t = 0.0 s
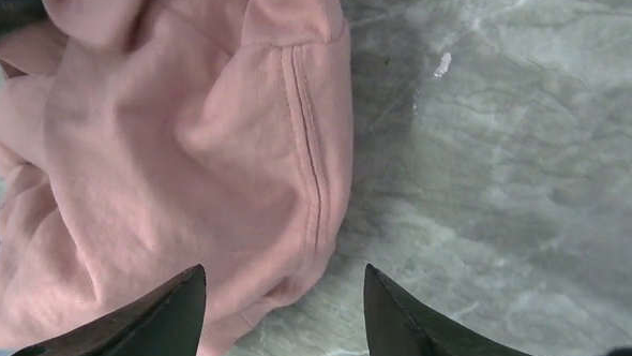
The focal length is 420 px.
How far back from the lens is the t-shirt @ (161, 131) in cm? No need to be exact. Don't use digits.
Sixteen centimetres.
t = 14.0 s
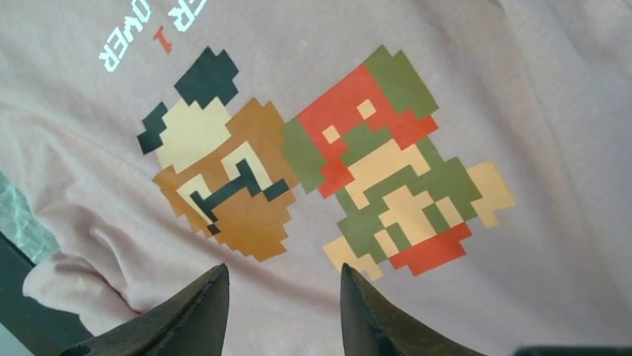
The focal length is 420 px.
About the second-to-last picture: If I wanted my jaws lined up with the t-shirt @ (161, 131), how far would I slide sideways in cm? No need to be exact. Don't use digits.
Left: five centimetres.
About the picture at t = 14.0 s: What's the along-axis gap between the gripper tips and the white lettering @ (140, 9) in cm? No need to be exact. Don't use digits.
Fifteen centimetres.
